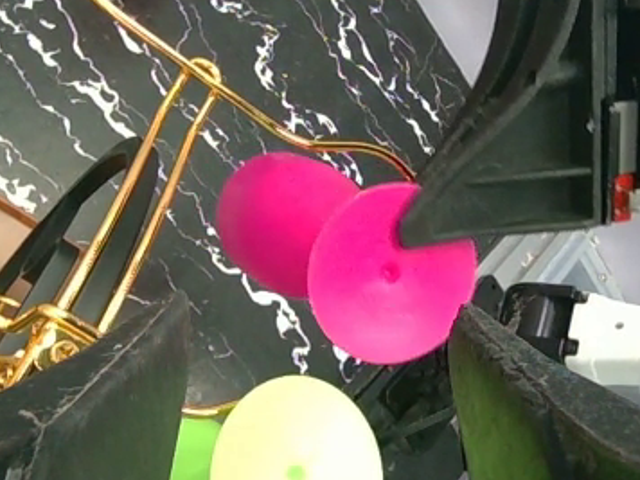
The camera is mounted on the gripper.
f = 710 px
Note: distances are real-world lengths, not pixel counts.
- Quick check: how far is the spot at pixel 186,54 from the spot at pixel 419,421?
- 38 centimetres
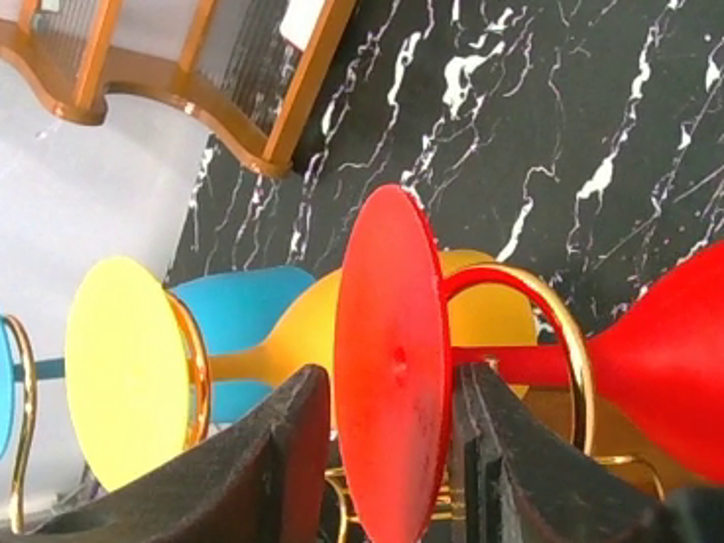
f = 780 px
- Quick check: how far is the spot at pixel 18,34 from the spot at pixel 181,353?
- 48 centimetres
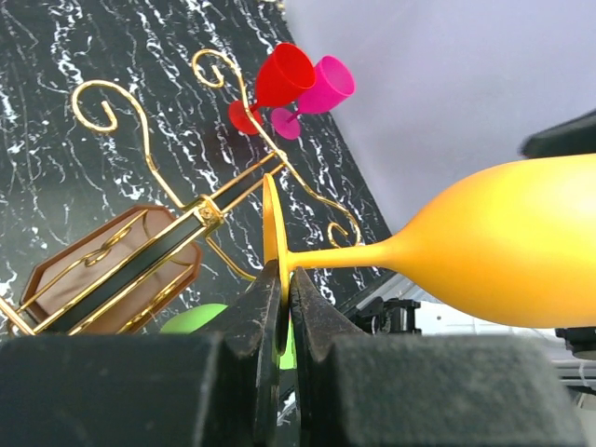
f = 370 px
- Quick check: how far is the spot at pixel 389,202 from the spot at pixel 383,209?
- 2 centimetres
